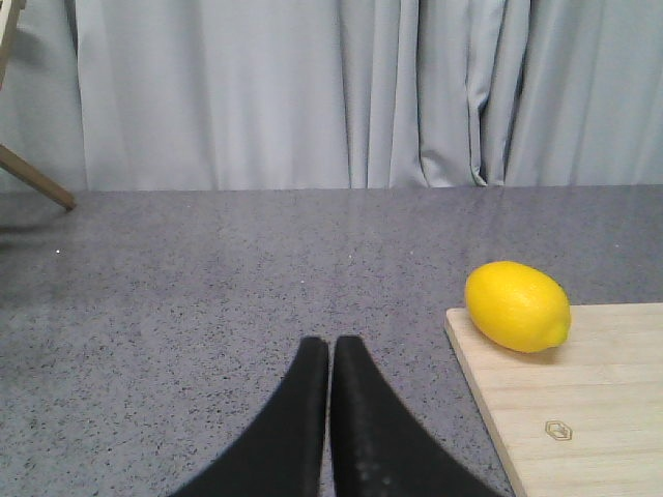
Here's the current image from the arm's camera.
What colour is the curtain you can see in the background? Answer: Light grey
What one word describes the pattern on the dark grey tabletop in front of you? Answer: Speckled
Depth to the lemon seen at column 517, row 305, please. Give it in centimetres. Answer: approximately 38.9 centimeters
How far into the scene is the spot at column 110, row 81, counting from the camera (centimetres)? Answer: approximately 67.3 centimeters
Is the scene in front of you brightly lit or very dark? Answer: The scene is brightly and fairly evenly lit.
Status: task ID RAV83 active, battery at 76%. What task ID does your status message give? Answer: The task ID is RAV83.
